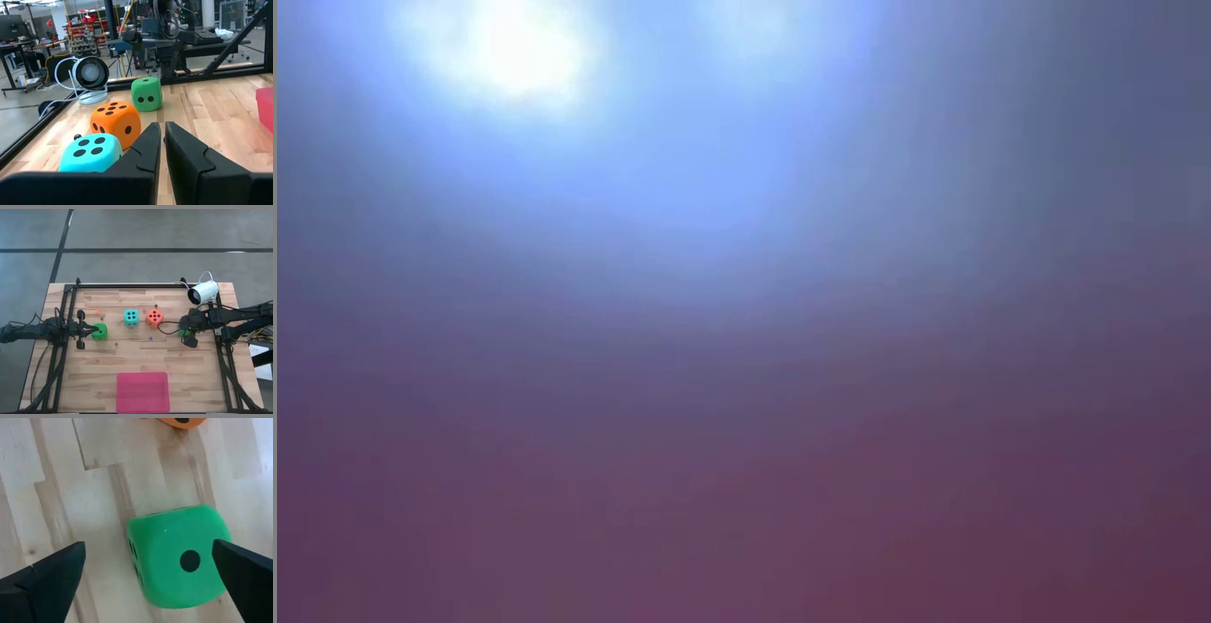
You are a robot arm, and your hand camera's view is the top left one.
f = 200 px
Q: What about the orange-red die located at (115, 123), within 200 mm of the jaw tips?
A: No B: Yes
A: A
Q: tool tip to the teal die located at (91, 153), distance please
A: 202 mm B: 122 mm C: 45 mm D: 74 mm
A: A
